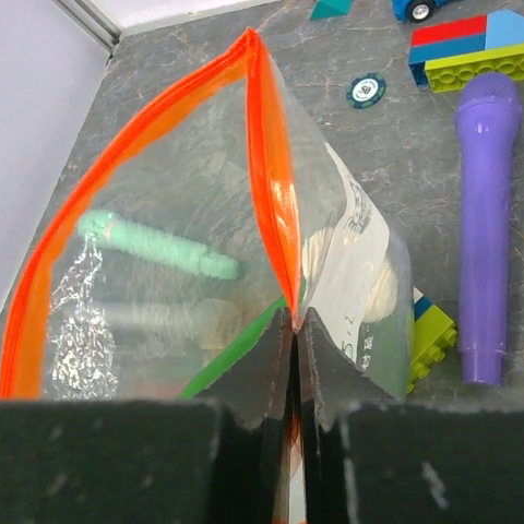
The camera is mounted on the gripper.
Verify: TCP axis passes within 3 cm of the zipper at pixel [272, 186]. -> no
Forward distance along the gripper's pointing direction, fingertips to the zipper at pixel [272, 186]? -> 1.1 cm
